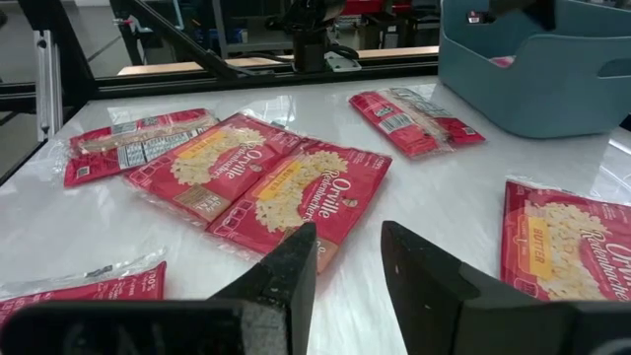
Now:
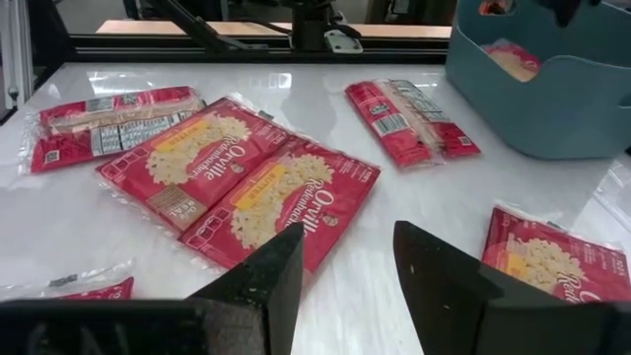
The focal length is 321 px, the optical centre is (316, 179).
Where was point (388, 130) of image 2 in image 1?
[394, 127]
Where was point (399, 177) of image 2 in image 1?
[410, 164]
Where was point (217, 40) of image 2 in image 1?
[227, 69]
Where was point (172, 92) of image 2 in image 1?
[189, 113]
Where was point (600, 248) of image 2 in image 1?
[619, 206]
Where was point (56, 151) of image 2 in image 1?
[86, 167]
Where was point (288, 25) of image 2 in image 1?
[289, 55]
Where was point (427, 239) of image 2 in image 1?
on the gripper
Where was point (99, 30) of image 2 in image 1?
[119, 73]
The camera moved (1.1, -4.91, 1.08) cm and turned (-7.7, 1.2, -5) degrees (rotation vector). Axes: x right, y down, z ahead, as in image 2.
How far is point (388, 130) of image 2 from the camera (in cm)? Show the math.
In image 1: (394, 127)
Lens distortion: small
Without the rotation = (394, 127) rotated by (7.7, -1.2, 5) degrees = (395, 89)
Shift in y = 89 - 130 = -41 px
Pixels from centre = 89 - 179 = -90 px
Depth = (focal length × move down - pixels from centre × move ahead) / shift = (321 × (-4.91) - (-90) × 1.08) / (-41) = (-1576.11 - (-97.2)) / (-41) = -1478.91 / (-41) = 36.1 cm
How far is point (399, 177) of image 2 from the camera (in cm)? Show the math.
In image 1: (410, 164)
Lens distortion: small
Without the rotation = (410, 164) rotated by (7.7, -1.2, 5) degrees = (407, 129)
Shift in y = 129 - 177 = -48 px
Pixels from centre = 129 - 179 = -50 px
Depth = (focal length × move down - pixels from centre × move ahead) / shift = (321 × (-4.91) - (-50) × 1.08) / (-48) = (-1576.11 - (-54)) / (-48) = -1522.11 / (-48) = 31.7 cm
